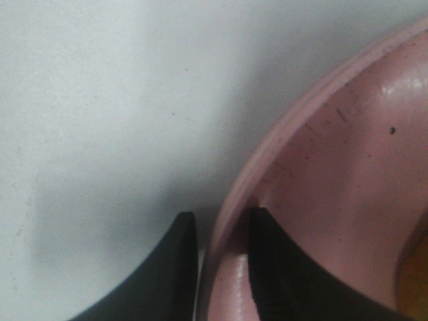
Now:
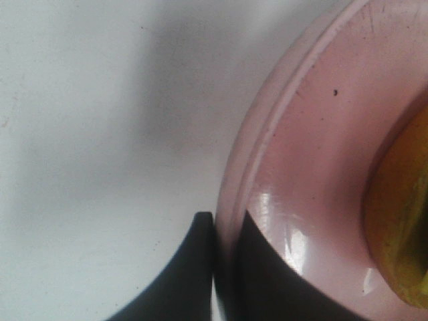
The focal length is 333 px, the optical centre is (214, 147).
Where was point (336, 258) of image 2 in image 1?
out of view
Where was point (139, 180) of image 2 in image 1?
hidden
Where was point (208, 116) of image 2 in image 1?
hidden
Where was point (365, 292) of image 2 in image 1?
out of view
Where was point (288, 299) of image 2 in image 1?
on the gripper
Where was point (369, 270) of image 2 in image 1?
out of view
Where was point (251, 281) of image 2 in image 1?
on the gripper
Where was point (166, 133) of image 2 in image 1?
hidden
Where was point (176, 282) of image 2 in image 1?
on the gripper
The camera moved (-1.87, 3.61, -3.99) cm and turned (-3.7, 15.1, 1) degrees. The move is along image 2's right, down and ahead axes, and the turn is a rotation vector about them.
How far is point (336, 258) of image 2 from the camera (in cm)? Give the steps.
Match in image 1: out of view, so can't triangulate
Depth by eye ≈ 14.9 cm
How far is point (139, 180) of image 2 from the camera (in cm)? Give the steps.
Match in image 1: hidden, so can't triangulate
Depth by eye ≈ 16.5 cm
